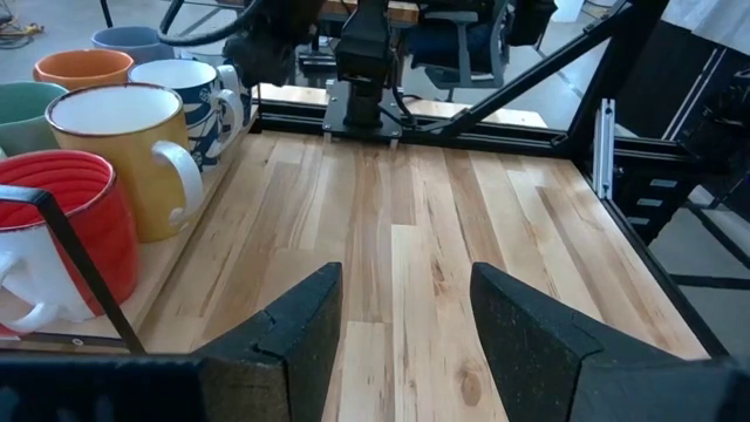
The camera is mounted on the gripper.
For the next grasp on the blue-grey mug near column 189, row 76, shift left or shift right?
Left
how far the teal mug near column 27, row 136 from gripper fingers
About 14in
how far forward along the gripper's axis is the blue-grey mug near column 189, row 76 relative to the finger tips
About 12in
Determine the vertical component, in the gripper camera image, of the blue-grey mug near column 189, row 76's offset from the gripper's pointing line.
2in up
